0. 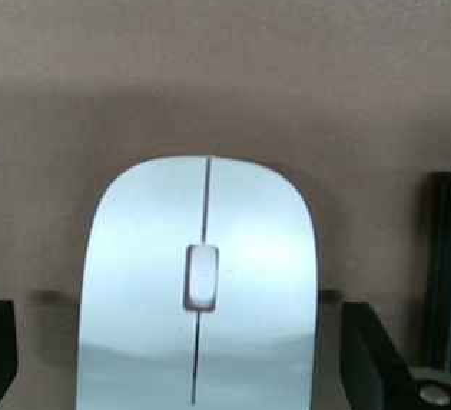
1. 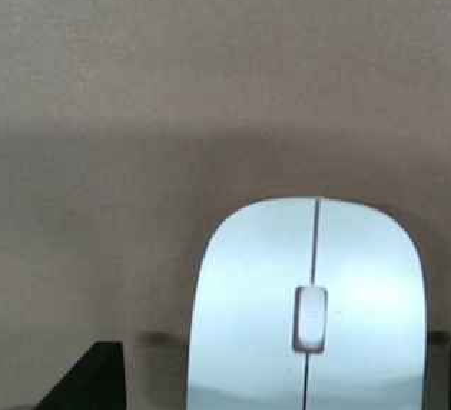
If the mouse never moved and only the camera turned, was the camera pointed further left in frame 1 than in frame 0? yes
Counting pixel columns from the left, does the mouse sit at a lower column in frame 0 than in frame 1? yes
